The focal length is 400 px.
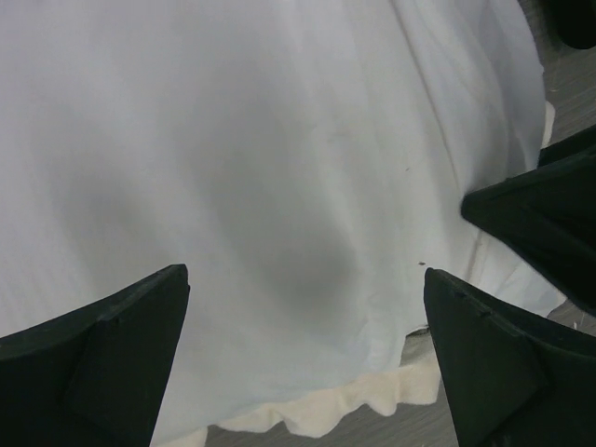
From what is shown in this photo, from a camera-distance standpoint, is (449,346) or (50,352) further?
(449,346)

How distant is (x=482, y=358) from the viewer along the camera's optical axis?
9.6cm

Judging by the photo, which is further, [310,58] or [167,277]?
[310,58]

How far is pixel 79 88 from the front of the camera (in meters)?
0.177

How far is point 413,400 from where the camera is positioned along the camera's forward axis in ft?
0.957

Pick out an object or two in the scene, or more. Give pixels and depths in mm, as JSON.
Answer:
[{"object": "smooth fabric", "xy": [196, 139], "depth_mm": 179}]

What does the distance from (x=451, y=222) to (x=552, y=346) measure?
13.6cm

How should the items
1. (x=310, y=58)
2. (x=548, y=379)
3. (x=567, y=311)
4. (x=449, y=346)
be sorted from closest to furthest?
(x=548, y=379) < (x=449, y=346) < (x=310, y=58) < (x=567, y=311)

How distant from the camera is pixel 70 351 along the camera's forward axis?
3.06 inches

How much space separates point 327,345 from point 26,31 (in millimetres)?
198

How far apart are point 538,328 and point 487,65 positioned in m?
0.150

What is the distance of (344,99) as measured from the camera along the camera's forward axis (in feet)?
0.579

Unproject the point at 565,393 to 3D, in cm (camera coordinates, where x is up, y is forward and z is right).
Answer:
(-2.8, 6.4, 4.4)

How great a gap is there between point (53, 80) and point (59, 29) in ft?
0.071

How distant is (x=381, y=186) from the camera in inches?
7.36

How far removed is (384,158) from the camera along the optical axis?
0.185 m

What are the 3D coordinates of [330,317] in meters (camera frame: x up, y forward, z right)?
(-0.046, 0.197, 0.016)

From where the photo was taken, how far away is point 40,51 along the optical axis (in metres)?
0.175
